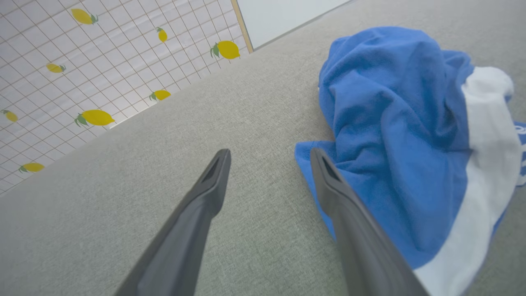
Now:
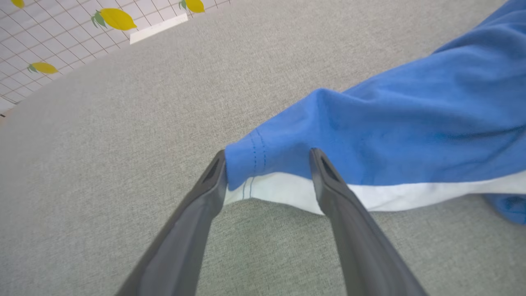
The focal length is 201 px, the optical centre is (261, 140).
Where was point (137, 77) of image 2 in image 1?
[74, 173]
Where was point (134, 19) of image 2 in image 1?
[112, 114]
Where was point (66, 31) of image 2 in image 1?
[53, 134]
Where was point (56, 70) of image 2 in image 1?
[43, 167]
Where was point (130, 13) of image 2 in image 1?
[108, 111]
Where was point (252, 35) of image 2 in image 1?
[160, 127]
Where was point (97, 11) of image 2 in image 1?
[79, 114]
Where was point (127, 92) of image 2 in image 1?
[63, 187]
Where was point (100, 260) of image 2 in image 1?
out of view
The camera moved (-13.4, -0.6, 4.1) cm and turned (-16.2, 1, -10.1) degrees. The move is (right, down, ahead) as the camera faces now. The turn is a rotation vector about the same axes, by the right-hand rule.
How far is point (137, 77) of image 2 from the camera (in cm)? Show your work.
Same point in image 1: (74, 173)
Lens distortion: too large to triangulate
Estimated depth ~ 24.1 cm
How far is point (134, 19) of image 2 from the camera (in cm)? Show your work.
Same point in image 1: (112, 114)
Lens distortion: small
Corrected for the turn = (112, 114) rotated by (16.2, -1, 10.1) degrees = (104, 21)
Disparity in x = 104 - 134 = -30 px
Pixels from centre = 104 - 261 = -157 px
Depth = (focal length * move right - pixels from centre * move ahead) / disparity = (201 * (-13.4) - (-157) * 4.1) / (-30) = (-2693.4 - (-643.7)) / (-30) = -2049.7 / (-30) = 68.3 cm
